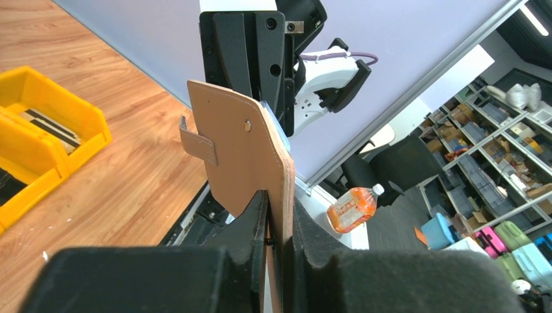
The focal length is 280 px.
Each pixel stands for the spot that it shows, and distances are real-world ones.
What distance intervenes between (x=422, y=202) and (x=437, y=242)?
1.328 meters

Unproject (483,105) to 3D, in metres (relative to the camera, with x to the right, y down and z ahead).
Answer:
(3.672, -0.980, 5.044)

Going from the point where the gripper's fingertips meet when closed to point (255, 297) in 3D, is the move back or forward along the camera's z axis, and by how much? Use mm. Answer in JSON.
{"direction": "back", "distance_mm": 89}

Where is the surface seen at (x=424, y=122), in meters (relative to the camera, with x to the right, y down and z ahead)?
(3.043, -0.771, 5.918)

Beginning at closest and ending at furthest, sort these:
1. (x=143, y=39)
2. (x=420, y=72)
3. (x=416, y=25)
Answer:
(x=416, y=25), (x=420, y=72), (x=143, y=39)

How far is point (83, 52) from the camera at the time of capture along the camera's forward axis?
0.717 m

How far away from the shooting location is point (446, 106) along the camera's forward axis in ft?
18.889

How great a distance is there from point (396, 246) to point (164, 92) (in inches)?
113.62

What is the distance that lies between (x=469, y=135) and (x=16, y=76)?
18.570ft

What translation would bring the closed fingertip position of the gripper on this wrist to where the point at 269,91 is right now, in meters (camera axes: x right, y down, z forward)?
(-0.008, -0.066, 0.048)

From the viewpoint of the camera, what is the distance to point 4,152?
0.440 metres

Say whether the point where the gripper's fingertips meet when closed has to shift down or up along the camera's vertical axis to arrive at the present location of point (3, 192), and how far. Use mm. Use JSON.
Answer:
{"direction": "down", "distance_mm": 30}

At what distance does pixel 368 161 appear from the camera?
2.779 meters

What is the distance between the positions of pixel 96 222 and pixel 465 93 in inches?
258.80

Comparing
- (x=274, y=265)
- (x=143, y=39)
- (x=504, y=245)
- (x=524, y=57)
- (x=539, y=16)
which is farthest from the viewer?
(x=524, y=57)

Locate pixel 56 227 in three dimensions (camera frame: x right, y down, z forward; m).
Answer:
(-0.349, 0.105, 0.431)

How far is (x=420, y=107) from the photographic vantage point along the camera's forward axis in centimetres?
366.9

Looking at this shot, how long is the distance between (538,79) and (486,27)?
5407 millimetres

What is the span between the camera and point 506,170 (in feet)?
12.782

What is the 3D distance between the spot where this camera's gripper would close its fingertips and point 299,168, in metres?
0.841

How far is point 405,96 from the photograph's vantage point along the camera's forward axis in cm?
79.3

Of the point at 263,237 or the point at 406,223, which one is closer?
the point at 263,237

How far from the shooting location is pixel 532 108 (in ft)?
13.654

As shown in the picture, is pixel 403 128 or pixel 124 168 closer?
pixel 124 168

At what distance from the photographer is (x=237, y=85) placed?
0.640 feet

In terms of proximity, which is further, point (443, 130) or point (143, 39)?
point (443, 130)

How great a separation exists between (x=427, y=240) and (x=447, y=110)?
129.46 inches
